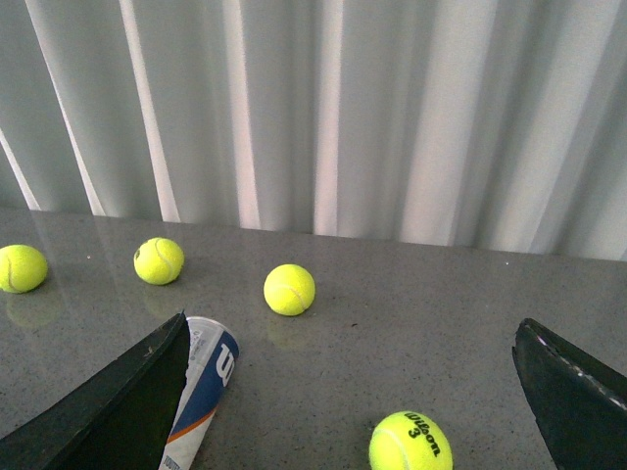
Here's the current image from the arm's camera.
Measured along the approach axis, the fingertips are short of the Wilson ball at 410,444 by 0.103 m.
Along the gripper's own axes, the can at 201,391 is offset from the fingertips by 0.107 m to the left, 0.214 m down and 0.151 m forward.
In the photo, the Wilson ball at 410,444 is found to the right of the gripper.
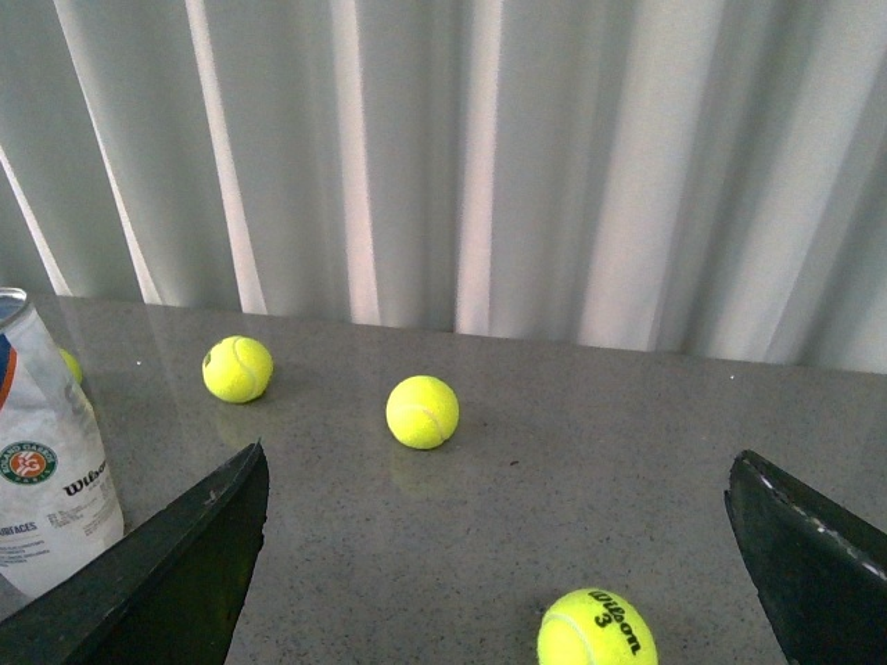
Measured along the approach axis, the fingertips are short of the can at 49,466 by 0.157 m.
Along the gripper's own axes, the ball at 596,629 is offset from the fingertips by 0.074 m to the right, 0.213 m down and 0.102 m forward.
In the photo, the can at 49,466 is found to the left of the gripper.
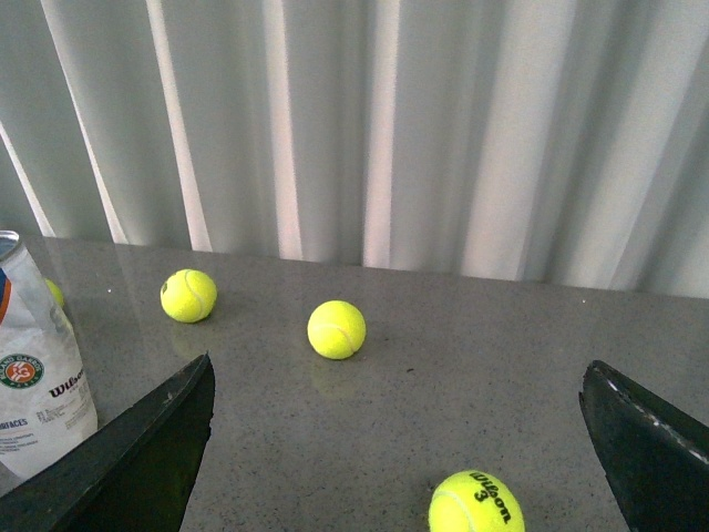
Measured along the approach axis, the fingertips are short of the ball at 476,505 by 0.101 m.
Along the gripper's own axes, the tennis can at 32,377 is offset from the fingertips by 0.237 m to the left, 0.151 m down and 0.154 m forward.
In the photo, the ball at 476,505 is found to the right of the gripper.
